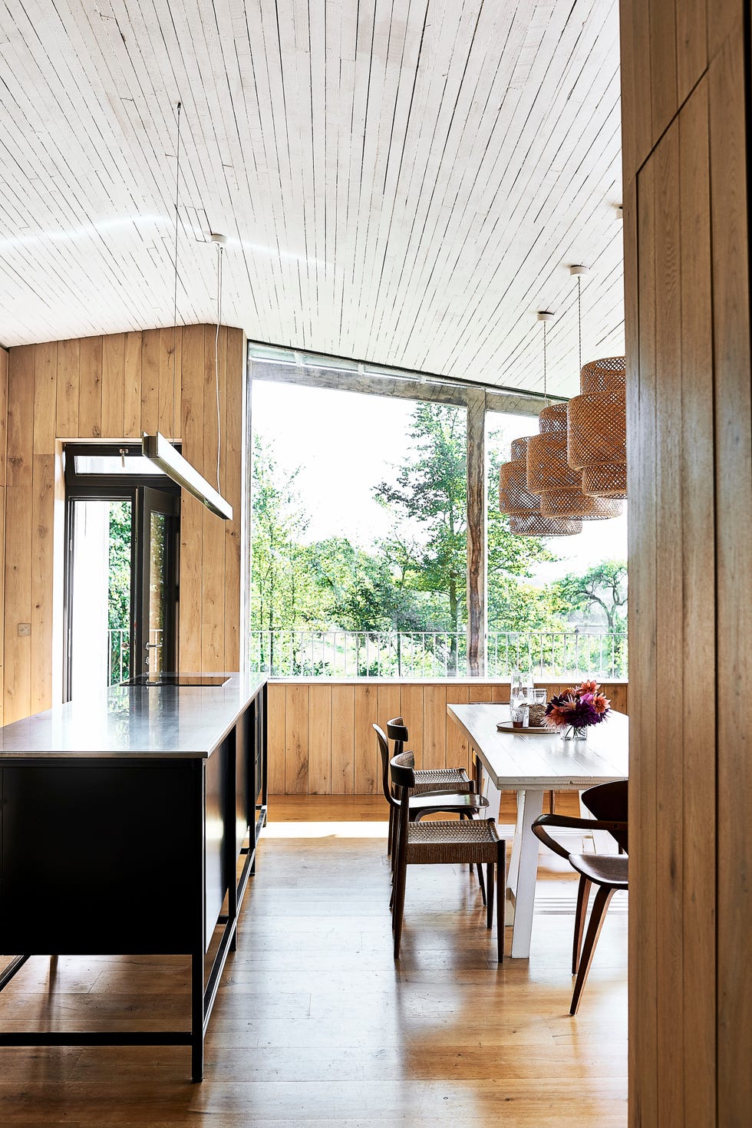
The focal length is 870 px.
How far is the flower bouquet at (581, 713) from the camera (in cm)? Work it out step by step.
Endpoints: (545, 725), (600, 688)
Real span ~ 29.9 cm
Span in pixels = sqrt((600 - 545)**2 + (725 - 688)**2) = 66 px
Depth = focal length * real span / span in pixels = 870 * 29.9 / 66 = 394.1 cm
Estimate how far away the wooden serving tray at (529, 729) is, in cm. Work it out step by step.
Endpoints: (496, 726), (554, 733)
Real span ~ 27.7 cm
Span in pixels = sqrt((554 - 496)**2 + (733 - 726)**2) = 58 px
Depth = focal length * real span / span in pixels = 870 * 27.7 / 58 = 415.5 cm
